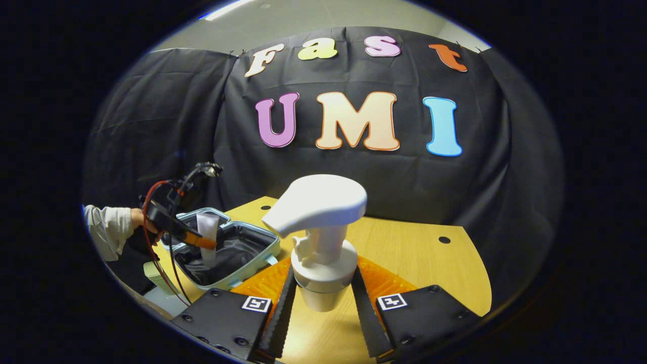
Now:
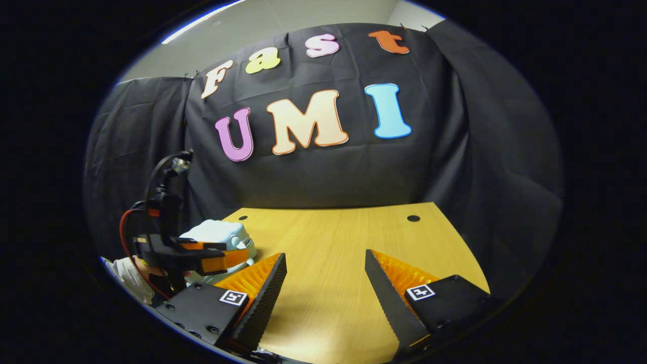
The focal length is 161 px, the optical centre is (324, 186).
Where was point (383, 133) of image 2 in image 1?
[435, 148]
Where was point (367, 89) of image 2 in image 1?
[425, 100]
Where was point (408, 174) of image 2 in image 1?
[448, 195]
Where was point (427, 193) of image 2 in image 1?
[459, 217]
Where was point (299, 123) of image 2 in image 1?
[351, 120]
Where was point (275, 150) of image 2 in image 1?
[318, 143]
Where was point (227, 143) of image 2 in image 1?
[266, 126]
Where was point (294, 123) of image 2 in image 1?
[345, 118]
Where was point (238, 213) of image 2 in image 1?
[260, 201]
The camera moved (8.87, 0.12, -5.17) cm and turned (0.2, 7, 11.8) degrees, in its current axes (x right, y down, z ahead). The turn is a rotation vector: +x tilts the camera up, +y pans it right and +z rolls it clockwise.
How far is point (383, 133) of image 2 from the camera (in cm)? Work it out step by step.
Match in image 1: (435, 148)
Lens distortion: too large to triangulate
Depth ~ 68.0 cm
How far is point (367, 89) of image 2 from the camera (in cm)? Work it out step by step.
Match in image 1: (425, 100)
Lens distortion: too large to triangulate
Depth ~ 63.7 cm
